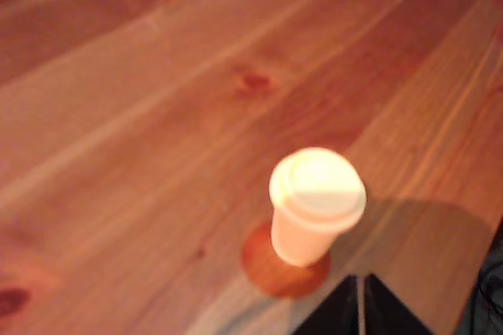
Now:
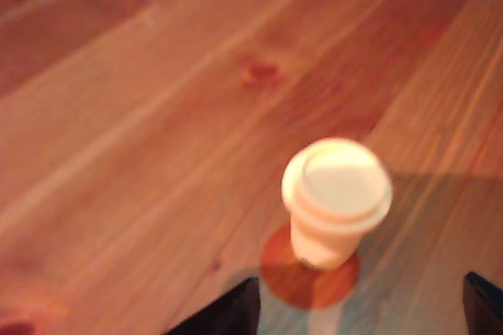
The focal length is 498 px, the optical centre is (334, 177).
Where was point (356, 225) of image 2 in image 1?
[331, 225]
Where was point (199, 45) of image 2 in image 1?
[198, 51]
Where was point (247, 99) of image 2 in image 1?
[239, 105]
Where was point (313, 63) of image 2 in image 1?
[302, 78]
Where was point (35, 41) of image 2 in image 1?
[44, 31]
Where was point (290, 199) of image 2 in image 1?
[276, 196]
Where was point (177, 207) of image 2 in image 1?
[168, 197]
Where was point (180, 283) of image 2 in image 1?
[167, 266]
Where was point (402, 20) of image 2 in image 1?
[386, 47]
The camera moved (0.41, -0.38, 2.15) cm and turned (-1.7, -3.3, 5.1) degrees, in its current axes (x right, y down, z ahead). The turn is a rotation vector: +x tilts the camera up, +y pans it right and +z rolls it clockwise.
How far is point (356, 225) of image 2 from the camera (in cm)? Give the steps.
Same point in image 1: (331, 225)
Lens distortion: small
Corrected for the turn = (331, 225) rotated by (1.7, 3.3, -5.1) degrees = (363, 209)
Shift in y = 209 - 225 = -16 px
Pixels from centre = 209 - 177 = 32 px
Depth = (focal length * move down - pixels from centre * move ahead) / shift = (498 * (-0.38) - 32 * 2.15) / (-16) = (-189.24 - 68.8) / (-16) = -258.04 / (-16) = 16.1 cm
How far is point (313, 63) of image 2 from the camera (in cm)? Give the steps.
Same point in image 1: (302, 78)
Lens distortion: small
Corrected for the turn = (302, 78) rotated by (1.7, 3.3, -5.1) degrees = (321, 65)
Shift in x = 321 - 313 = 8 px, too small to triangulate
Estimated depth: about 26.5 cm
